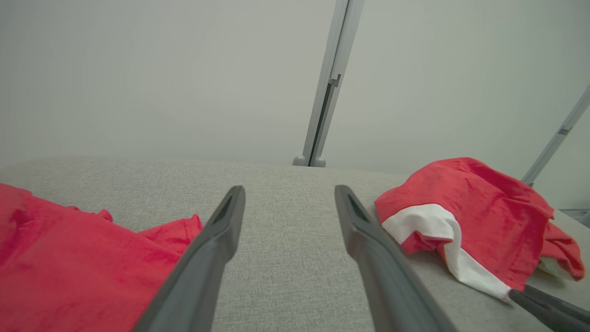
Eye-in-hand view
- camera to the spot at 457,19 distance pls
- 599mm
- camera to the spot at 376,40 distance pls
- 599mm
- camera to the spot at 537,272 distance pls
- 261mm
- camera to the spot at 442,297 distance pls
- 209mm
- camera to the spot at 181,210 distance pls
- 250mm
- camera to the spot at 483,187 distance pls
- 264mm
